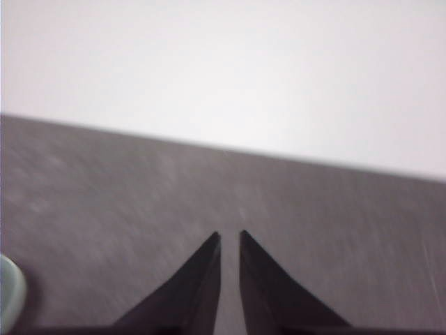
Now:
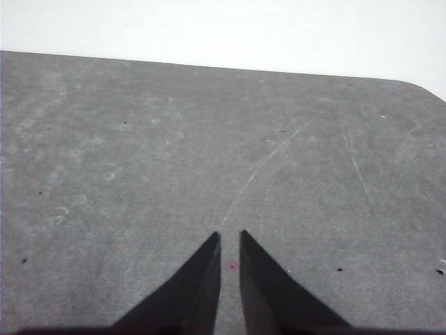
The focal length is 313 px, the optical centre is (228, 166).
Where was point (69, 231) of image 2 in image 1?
hidden
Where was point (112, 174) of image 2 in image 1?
hidden
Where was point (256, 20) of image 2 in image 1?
[346, 124]
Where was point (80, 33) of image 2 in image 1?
[193, 125]
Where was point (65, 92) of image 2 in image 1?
[177, 178]
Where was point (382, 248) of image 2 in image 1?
out of view
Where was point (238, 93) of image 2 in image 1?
[322, 190]
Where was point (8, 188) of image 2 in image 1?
[133, 270]
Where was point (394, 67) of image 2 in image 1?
out of view
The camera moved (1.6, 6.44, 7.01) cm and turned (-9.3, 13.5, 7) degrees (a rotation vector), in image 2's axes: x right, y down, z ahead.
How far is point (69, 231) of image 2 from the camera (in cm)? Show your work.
In image 1: hidden, so can't triangulate
Estimated depth ≈ 26.6 cm
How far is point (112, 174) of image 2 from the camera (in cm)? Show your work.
In image 1: hidden, so can't triangulate
Estimated depth ≈ 33.7 cm
